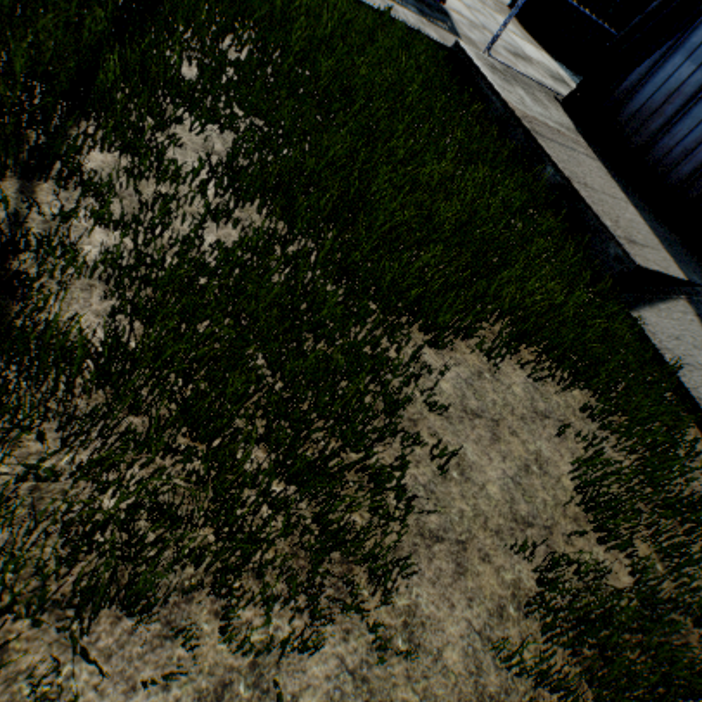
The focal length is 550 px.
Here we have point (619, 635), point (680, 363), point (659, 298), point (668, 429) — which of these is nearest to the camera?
point (619, 635)

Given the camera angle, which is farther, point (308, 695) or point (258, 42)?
point (258, 42)

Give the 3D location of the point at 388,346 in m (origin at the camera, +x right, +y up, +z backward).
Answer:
(0.32, 0.05, -4.71)

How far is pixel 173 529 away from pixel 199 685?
722 millimetres

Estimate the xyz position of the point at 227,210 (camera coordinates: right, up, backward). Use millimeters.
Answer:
(-1075, 1238, -4754)

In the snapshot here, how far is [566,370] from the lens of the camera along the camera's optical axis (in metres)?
6.35

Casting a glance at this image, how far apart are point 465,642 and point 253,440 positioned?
1863 millimetres

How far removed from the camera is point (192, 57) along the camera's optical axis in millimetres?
6473

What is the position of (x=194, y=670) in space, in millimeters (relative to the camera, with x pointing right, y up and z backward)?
(-747, -1516, -2763)

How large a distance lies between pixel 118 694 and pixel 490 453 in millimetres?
3252

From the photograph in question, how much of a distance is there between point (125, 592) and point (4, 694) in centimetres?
55

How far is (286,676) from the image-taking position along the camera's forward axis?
2954 millimetres

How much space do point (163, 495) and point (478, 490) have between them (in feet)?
8.26

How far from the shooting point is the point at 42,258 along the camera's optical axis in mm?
3601

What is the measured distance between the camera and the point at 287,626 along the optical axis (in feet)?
10.2

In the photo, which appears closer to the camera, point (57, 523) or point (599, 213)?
point (57, 523)

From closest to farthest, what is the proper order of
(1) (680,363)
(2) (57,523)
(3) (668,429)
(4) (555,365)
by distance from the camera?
(2) (57,523), (4) (555,365), (3) (668,429), (1) (680,363)

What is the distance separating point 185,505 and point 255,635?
776 millimetres

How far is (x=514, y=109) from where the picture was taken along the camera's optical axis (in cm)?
1022

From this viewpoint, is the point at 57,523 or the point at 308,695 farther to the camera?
the point at 308,695

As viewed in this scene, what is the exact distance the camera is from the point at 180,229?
180 inches

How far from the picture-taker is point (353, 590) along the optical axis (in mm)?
3431

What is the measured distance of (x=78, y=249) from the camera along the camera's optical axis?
3728mm
